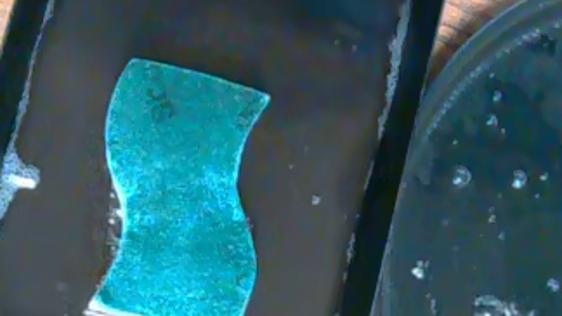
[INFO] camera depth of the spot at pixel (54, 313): 258 millimeters.
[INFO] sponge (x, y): (179, 195)
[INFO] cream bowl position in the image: No cream bowl visible.
